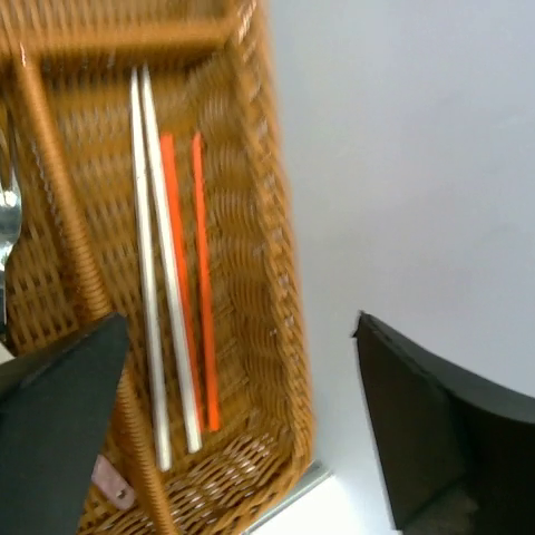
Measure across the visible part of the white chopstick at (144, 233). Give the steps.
Actual span ~ 23.0 cm
Edges: (131, 79), (165, 470)
Span in the image = sqrt((165 - 131)**2 + (470 - 79)**2) = 392 px
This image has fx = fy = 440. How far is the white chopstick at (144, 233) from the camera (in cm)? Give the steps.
Distance = focal length * actual span / span in the image = 440 * 23.0 / 392 = 25.8 cm
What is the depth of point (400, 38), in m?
0.222
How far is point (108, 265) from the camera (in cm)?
23.4
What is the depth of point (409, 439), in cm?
9.9
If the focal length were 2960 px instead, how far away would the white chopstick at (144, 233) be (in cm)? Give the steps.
Distance = focal length * actual span / span in the image = 2960 * 23.0 / 392 = 173.7 cm
